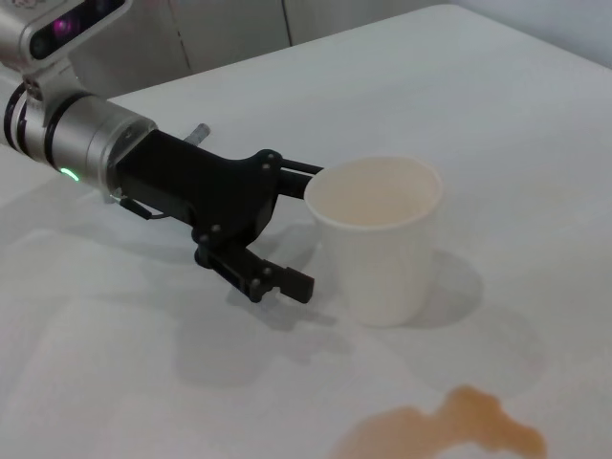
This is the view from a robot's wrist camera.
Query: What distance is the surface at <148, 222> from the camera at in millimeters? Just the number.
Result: 474
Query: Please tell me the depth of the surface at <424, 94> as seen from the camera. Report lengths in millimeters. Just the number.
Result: 592
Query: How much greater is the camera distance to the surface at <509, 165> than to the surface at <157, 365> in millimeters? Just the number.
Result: 118
